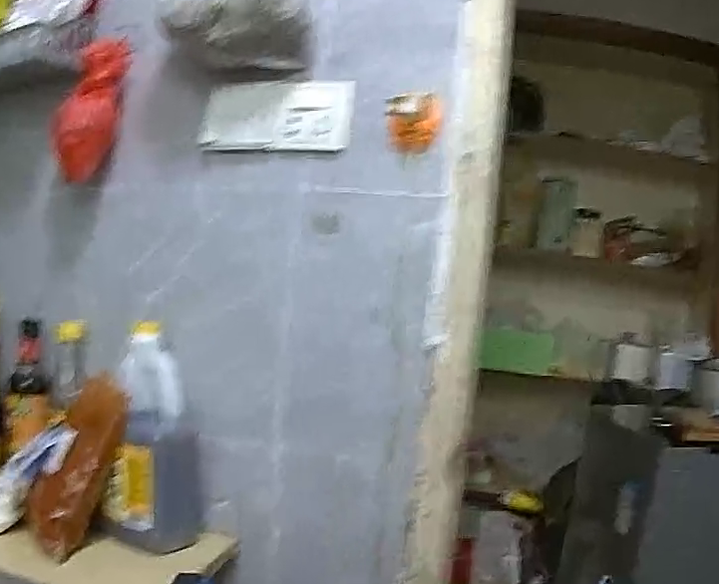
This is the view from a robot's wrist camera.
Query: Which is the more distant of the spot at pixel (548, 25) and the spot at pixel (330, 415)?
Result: the spot at pixel (548, 25)
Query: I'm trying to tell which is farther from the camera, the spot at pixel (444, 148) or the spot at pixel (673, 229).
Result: the spot at pixel (673, 229)
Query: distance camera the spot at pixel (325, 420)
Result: 682 mm
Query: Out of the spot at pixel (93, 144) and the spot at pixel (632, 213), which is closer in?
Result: the spot at pixel (93, 144)
